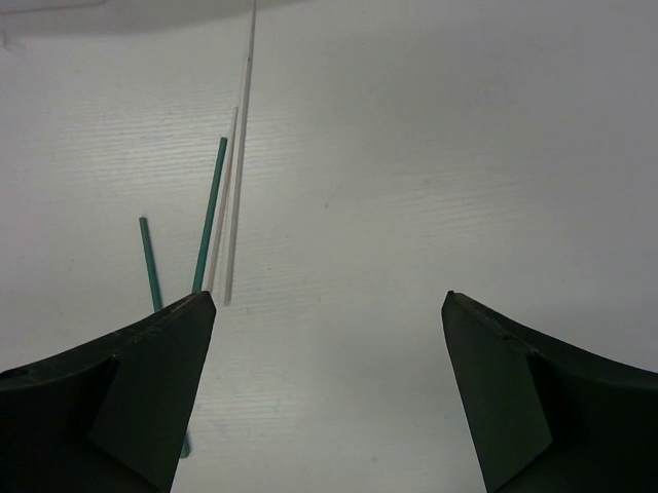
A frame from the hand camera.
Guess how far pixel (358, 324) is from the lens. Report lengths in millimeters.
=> approximately 299 millimeters
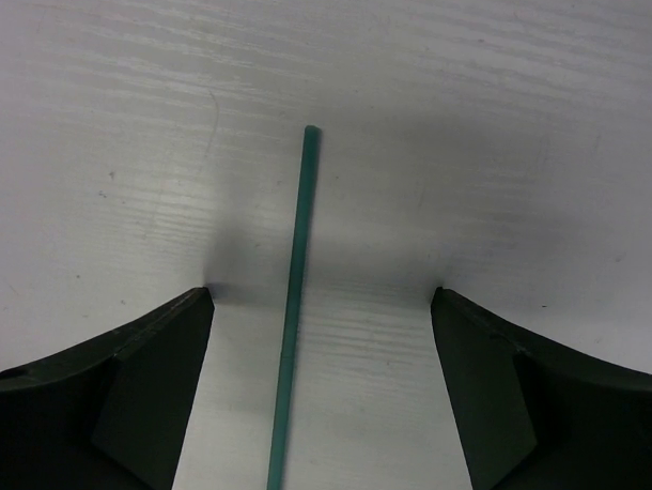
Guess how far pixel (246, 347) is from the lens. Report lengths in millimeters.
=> approximately 162 millimeters
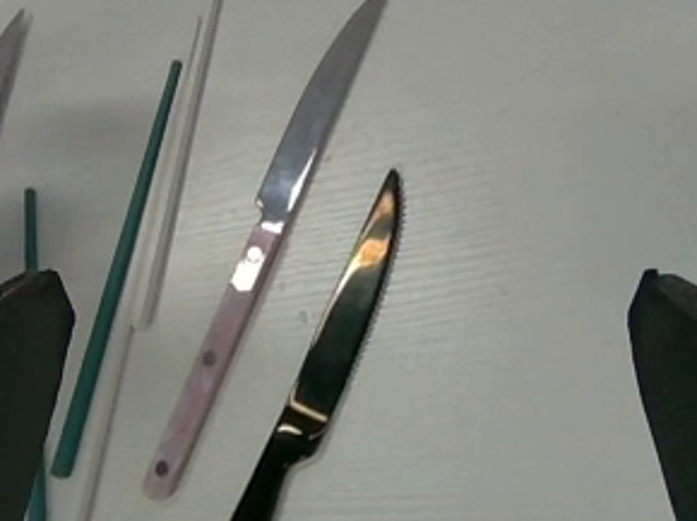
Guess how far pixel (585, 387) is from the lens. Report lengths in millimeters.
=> approximately 346 millimeters
